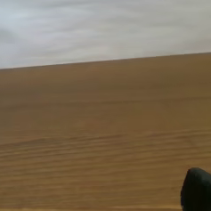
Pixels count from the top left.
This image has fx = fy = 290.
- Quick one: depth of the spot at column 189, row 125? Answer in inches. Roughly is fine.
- 18 inches.
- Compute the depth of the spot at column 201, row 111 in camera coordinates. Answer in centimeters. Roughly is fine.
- 48 centimeters.
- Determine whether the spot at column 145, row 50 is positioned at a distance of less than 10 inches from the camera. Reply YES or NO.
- NO.
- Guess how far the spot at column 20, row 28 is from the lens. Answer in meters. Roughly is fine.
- 0.58 meters.
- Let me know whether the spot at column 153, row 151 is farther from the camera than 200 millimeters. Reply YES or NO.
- YES.
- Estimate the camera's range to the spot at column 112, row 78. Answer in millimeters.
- 574 millimeters.
